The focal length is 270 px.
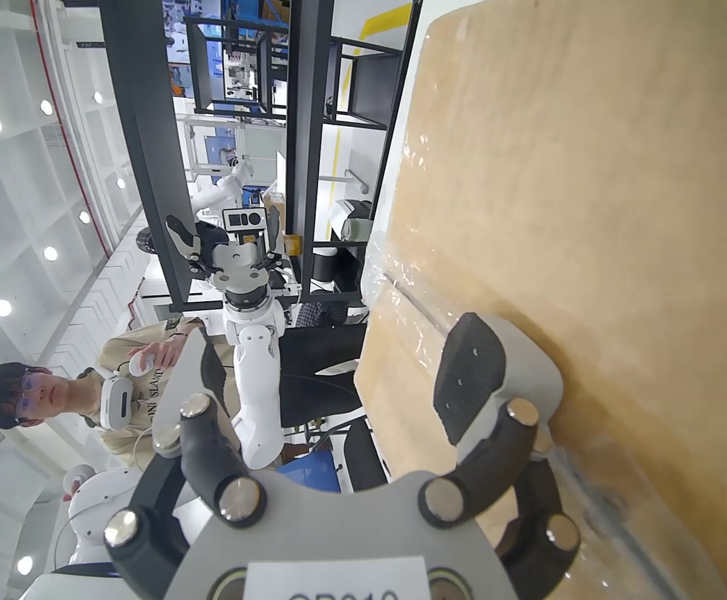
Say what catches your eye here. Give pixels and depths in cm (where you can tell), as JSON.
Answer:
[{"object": "clear tape", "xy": [409, 295]}, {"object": "box", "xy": [569, 226], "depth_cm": 7.2}]

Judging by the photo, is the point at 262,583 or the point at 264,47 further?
the point at 264,47

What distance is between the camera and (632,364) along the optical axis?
0.209ft

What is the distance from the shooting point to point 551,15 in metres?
0.064

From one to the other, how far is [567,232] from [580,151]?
0.81 inches

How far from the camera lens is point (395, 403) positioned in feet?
0.582

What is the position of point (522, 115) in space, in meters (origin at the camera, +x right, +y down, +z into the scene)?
(0.048, -0.054, 0.078)

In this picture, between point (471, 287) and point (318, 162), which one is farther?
point (318, 162)

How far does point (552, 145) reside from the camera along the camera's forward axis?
0.072m

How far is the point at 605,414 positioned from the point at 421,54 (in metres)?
0.155

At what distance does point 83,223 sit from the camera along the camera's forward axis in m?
4.199

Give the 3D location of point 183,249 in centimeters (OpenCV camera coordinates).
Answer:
(-20.5, -5.5, 31.5)

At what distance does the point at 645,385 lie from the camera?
0.062 m

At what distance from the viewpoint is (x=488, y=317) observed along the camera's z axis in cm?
9.0

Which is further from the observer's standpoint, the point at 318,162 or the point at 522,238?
the point at 318,162

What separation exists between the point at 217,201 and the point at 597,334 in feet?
5.496

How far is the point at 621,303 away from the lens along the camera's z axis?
6.4 centimetres

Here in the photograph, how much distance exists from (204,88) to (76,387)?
1.263 meters
